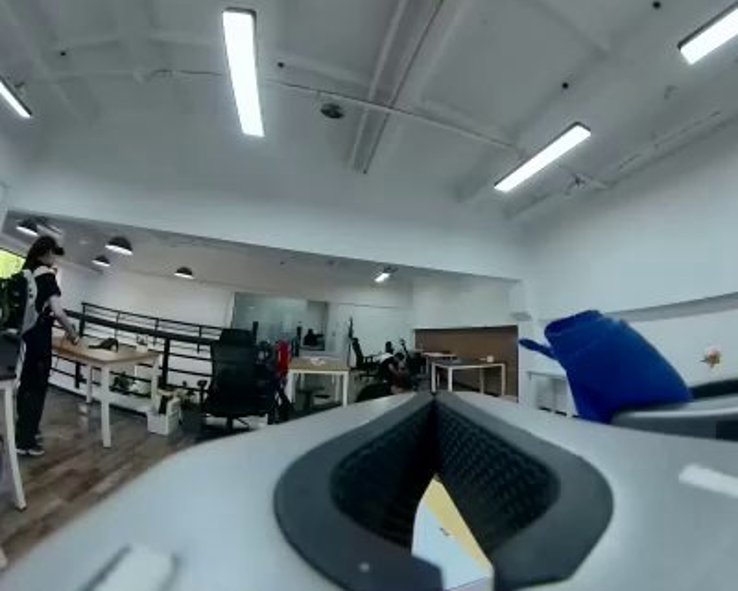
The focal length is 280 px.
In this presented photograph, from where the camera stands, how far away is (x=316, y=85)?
2.471 m

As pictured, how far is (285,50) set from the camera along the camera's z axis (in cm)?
208.0

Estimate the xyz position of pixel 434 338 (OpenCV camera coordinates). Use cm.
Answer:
(168.1, 116.8, 717.3)

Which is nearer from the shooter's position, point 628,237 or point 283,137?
point 628,237

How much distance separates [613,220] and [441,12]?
3.165 metres

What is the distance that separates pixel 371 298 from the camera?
20.766ft

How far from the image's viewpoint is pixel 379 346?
628.8 cm

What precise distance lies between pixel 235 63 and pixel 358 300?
5.144m

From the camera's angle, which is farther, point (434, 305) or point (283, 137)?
point (434, 305)

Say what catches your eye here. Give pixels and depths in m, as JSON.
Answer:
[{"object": "cloth", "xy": [609, 368], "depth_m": 0.119}]

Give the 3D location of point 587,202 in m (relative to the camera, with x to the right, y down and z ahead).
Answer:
(3.036, -1.274, 2.975)

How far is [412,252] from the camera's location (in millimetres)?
3707

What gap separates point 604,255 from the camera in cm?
274.7

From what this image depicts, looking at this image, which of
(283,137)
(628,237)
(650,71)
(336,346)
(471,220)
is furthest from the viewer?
(336,346)

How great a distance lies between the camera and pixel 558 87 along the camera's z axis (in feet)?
5.903

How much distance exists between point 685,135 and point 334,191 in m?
4.336

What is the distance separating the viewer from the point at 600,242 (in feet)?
9.174

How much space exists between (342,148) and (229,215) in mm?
1649
